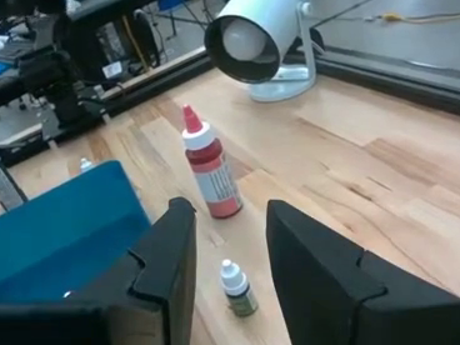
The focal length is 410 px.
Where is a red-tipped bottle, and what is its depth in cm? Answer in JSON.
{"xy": [206, 156], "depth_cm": 37.0}
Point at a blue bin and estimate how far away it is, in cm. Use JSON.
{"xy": [39, 250], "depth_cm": 44.7}
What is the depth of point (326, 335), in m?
0.070
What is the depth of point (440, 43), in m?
2.520
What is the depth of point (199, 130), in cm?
36.7
